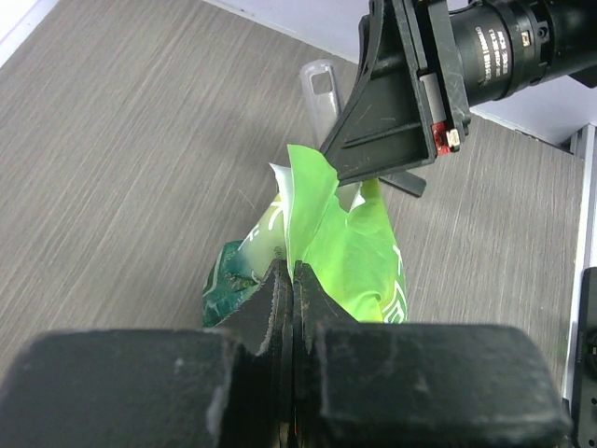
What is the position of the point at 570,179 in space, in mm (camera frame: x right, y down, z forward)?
(356, -61, 476)

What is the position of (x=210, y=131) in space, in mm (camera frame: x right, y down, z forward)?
(-103, -109, 421)

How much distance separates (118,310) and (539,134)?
61.7cm

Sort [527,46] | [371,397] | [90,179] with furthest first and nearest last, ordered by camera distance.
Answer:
[90,179], [527,46], [371,397]

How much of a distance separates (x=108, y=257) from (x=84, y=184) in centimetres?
8.5

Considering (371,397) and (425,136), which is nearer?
(371,397)

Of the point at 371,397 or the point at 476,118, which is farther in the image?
the point at 476,118

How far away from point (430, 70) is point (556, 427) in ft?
0.71

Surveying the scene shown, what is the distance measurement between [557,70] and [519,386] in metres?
0.26

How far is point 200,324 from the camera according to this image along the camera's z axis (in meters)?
0.35

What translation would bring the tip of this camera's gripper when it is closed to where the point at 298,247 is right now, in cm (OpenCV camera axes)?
(0.3, -0.9, 0.2)

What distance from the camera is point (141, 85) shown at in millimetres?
428

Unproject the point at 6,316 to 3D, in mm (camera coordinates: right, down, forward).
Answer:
(-268, 83, 332)

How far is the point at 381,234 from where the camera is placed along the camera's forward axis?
222mm

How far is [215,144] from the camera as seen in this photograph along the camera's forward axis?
0.42 metres

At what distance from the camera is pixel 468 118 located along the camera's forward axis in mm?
207

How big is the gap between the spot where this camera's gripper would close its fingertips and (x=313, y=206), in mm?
31

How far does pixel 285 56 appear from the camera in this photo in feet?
1.55

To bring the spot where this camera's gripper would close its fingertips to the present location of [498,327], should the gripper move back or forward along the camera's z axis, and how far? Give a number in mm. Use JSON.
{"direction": "back", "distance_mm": 114}

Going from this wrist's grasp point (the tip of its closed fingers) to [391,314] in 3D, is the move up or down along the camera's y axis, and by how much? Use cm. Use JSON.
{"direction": "down", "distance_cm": 3.3}

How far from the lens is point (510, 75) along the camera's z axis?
0.21 metres

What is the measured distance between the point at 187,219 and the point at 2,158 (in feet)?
0.66

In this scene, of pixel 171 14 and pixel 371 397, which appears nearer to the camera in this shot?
pixel 371 397

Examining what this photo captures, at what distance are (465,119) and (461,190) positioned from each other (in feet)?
0.85

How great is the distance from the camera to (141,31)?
1.483ft

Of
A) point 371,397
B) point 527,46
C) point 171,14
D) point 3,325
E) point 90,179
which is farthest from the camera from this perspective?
point 171,14

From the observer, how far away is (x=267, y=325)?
3.22 inches
